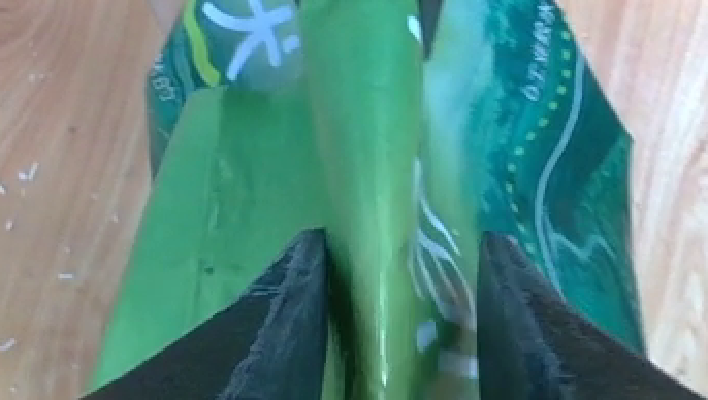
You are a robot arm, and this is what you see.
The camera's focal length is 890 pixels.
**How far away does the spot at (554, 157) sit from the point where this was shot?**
21.3 cm

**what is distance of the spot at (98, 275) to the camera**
33.0 cm

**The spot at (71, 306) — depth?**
32.9 cm

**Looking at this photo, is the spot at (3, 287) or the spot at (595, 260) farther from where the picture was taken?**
The spot at (3, 287)

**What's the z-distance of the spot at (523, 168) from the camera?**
20.1 cm

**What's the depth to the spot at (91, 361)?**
32.6 cm

